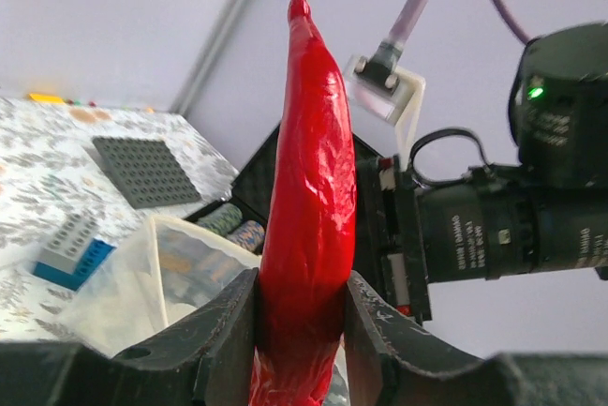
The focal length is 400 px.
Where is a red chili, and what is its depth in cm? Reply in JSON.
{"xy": [309, 244], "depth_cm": 11.9}
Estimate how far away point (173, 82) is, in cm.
83.5
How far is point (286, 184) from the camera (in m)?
0.120
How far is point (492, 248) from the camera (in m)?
0.207
